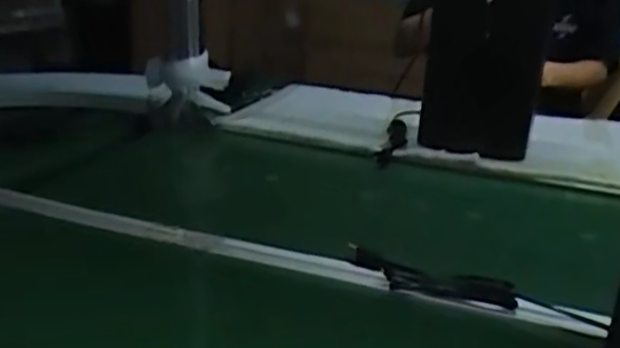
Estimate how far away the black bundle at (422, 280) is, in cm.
75.2
